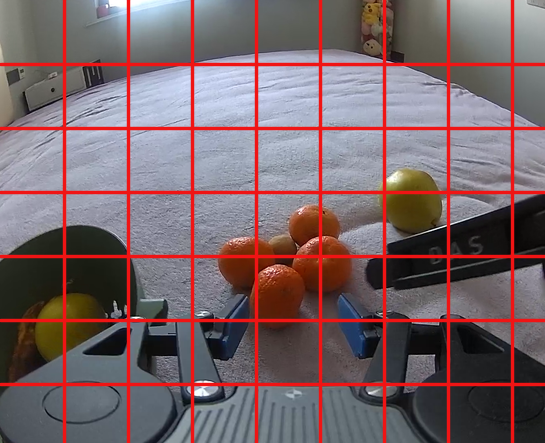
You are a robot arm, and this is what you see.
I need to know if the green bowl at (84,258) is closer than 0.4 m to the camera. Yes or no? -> yes
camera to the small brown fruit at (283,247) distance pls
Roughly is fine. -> 0.27 m
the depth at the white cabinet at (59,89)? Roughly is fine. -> 1.43 m
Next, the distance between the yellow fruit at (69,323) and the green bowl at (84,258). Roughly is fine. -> 0.06 m
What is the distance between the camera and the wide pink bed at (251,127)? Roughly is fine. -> 0.54 m
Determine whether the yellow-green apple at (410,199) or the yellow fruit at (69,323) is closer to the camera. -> the yellow fruit
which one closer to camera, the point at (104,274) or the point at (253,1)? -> the point at (104,274)
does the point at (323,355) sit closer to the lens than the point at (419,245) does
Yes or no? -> no
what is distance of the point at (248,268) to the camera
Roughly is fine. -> 0.24 m
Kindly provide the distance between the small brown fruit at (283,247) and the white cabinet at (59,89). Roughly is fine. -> 1.99 m
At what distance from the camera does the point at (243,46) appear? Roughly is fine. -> 1.99 m
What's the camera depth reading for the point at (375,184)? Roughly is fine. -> 0.36 m
